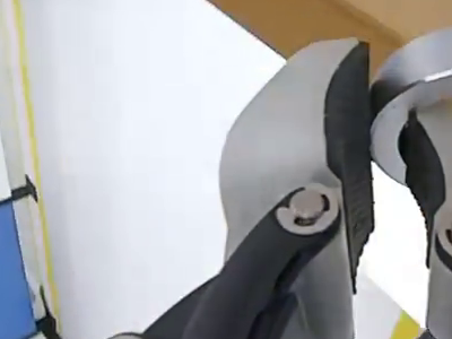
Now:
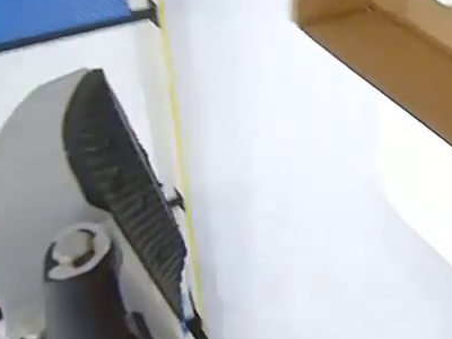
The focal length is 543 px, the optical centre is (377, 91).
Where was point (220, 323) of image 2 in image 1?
[77, 325]
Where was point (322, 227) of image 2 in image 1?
[195, 216]
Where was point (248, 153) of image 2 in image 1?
[114, 137]
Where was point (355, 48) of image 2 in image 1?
out of view
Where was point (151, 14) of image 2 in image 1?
out of view
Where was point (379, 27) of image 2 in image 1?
out of view
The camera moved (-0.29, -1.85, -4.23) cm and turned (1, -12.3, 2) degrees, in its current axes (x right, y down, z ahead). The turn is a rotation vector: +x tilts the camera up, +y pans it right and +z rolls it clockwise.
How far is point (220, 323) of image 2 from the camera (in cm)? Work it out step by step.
Same point in image 1: (77, 325)
Lens distortion: too large to triangulate
Estimated depth ~ 381.2 cm
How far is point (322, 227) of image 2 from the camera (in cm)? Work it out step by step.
Same point in image 1: (195, 216)
Lens distortion: small
Without the rotation = (195, 216) rotated by (-1, 12.3, -2) degrees = (322, 224)
Shift in y = 224 - 227 = -3 px, too small to triangulate
Estimated depth ~ 214.2 cm
